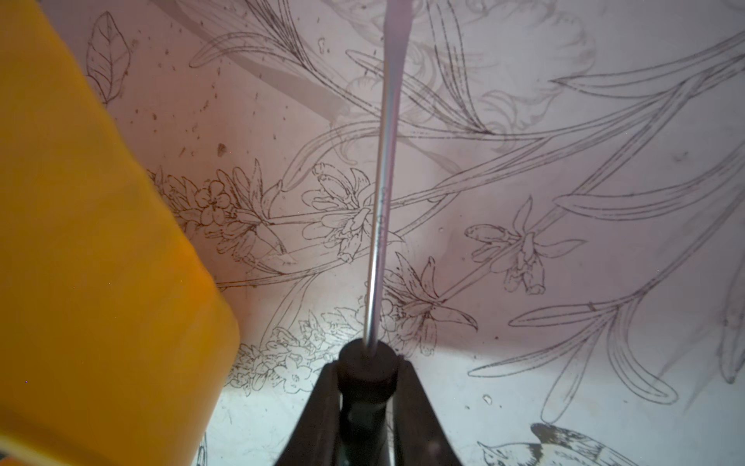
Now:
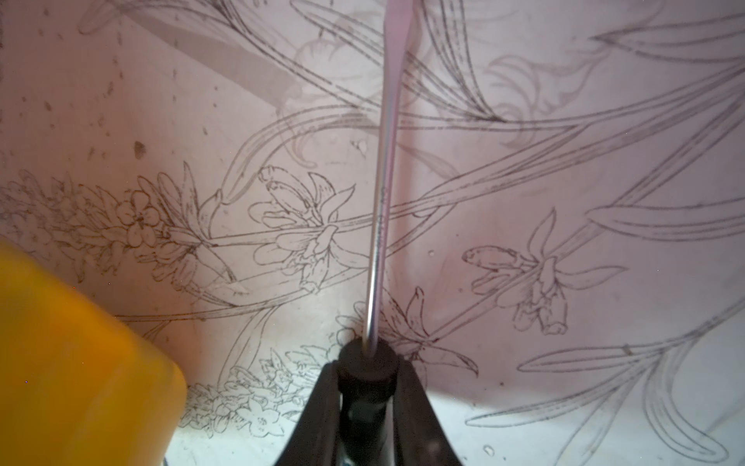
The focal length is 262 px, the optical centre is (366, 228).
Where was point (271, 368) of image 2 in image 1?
[308, 328]
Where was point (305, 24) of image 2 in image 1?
[355, 66]
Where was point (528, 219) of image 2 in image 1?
[512, 203]
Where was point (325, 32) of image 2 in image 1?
[369, 71]
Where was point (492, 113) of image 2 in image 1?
[485, 128]
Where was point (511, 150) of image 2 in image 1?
[499, 154]
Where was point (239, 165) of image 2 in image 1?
[298, 162]
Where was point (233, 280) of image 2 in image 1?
[283, 252]
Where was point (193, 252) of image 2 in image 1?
[254, 229]
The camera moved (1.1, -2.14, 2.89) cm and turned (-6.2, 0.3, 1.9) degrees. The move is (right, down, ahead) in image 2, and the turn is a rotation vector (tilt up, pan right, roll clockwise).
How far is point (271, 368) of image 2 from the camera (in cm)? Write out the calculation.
Same point in image 1: (308, 328)
Lens distortion: small, but non-square pixels can throw off triangulation
Estimated depth ≈ 11.2 cm
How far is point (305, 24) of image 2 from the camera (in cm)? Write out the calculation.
Same point in image 1: (355, 66)
Lens distortion: small, but non-square pixels can throw off triangulation
Estimated depth ≈ 8.2 cm
